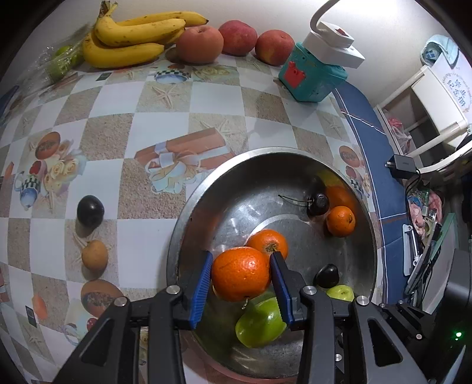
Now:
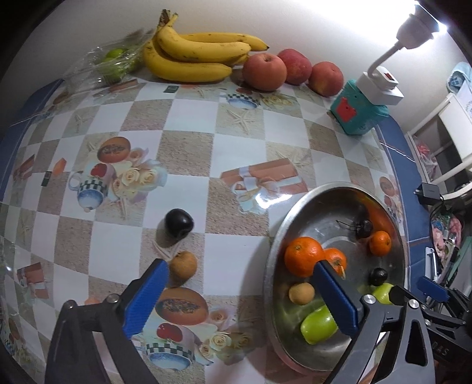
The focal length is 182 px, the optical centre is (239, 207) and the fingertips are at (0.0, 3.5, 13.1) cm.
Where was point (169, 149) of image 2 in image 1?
[91, 136]
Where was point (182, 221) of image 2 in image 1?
[90, 208]
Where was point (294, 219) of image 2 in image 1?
[206, 192]
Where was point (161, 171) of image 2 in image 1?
[82, 159]
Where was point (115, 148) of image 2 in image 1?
[48, 144]
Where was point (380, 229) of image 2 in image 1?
[340, 204]
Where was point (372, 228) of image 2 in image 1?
[328, 202]
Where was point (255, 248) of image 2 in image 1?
[169, 233]
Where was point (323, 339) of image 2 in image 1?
[268, 341]
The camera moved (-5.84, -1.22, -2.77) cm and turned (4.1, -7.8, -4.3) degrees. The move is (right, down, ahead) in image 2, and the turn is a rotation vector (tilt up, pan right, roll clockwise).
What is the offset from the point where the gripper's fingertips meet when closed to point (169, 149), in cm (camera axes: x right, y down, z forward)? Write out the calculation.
Same point in image 1: (91, 136)
Lens distortion: too large to triangulate
Depth ≈ 19.9 cm
Right of the camera ≈ -8.4 cm
Down from the camera ≈ -7.1 cm
From the fingertips = (right, down, depth) - fingertips = (-8.4, -7.1, 19.9) - (0.0, 3.5, 13.1) = (-8.4, -10.6, 6.8) cm
Would the fingertips close on that exact spot? no
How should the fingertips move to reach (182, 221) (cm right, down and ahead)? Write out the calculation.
Same point in image 1: (90, 208)
Lens distortion: too large to triangulate
Depth ≈ 15.8 cm
Right of the camera ≈ -5.1 cm
Down from the camera ≈ 1.2 cm
From the fingertips = (right, down, depth) - fingertips = (-5.1, 1.2, 15.8) - (0.0, 3.5, 13.1) = (-5.1, -2.3, 2.7) cm
Would the fingertips close on that exact spot? no
